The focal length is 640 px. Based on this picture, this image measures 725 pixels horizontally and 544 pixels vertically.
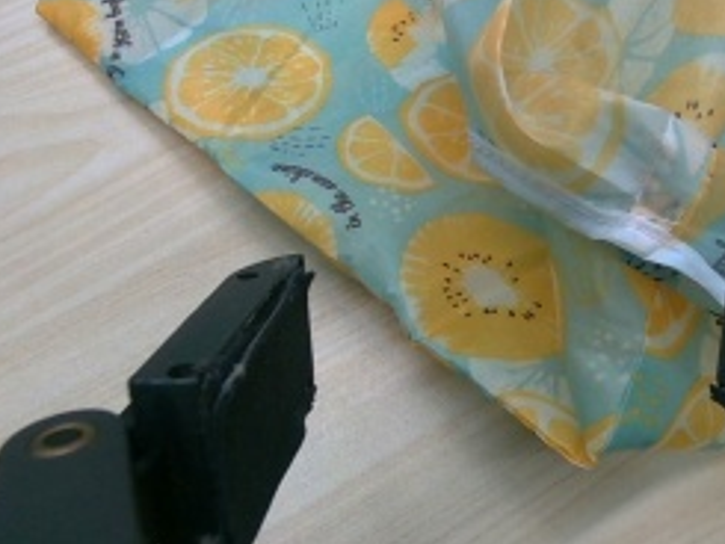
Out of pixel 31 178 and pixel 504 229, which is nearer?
pixel 504 229

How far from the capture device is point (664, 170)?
4.60 inches

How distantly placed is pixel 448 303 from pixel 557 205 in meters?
0.045

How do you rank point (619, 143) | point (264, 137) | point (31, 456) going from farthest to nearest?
point (264, 137) > point (619, 143) > point (31, 456)

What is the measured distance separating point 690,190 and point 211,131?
0.475 feet

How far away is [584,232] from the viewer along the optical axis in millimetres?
128

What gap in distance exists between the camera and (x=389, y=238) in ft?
0.583

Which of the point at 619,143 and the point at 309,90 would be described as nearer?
the point at 619,143

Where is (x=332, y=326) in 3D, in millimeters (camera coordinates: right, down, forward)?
(-8, 15, 185)

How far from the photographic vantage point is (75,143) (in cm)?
21.9

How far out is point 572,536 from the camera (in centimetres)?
15.4

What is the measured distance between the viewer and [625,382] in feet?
0.418

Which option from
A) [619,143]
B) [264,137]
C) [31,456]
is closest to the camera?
[31,456]

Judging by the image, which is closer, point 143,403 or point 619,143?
point 143,403

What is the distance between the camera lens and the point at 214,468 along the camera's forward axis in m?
0.070

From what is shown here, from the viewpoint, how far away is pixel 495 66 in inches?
5.37

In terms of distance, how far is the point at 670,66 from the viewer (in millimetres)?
143

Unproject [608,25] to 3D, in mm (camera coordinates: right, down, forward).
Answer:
(61, -61, 150)

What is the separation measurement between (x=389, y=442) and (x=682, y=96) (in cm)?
11.3

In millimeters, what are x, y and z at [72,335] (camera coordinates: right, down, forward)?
(-79, 17, 193)

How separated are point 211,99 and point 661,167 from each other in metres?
0.145

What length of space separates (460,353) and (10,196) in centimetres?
14.8
